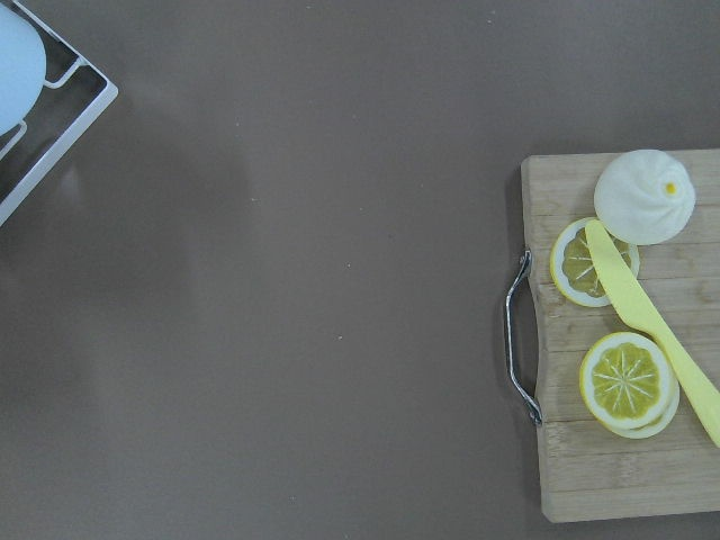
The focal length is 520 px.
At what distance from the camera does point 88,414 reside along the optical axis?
0.342 m

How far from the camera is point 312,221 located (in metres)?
0.354

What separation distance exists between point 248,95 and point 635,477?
35.9 cm

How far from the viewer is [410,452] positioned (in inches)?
13.63

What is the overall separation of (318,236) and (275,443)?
0.140m

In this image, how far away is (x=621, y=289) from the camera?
0.337 metres

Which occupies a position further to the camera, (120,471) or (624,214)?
(120,471)

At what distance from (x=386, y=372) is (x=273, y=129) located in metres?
0.181

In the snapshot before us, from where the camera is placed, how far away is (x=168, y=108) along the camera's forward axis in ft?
1.166

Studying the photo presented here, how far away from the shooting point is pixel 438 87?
362 millimetres

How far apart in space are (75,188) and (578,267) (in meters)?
0.337

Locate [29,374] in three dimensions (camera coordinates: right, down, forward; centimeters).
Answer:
(-21.7, 6.6, 34.2)

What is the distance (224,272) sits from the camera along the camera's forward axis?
350 mm

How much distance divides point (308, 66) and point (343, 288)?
0.154 metres

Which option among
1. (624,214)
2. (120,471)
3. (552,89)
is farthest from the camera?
(552,89)

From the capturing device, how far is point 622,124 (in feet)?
1.195

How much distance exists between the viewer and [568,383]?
33.9 cm

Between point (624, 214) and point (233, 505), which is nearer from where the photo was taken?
point (624, 214)

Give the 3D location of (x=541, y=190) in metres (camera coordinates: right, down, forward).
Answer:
(0.120, -0.054, 0.346)

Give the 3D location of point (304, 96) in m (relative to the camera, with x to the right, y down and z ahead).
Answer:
(-0.039, -0.121, 0.359)

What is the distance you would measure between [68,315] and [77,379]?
4.3 centimetres

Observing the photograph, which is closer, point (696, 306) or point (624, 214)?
point (624, 214)

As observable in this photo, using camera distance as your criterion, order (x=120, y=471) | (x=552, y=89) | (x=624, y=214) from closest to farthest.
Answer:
(x=624, y=214), (x=120, y=471), (x=552, y=89)
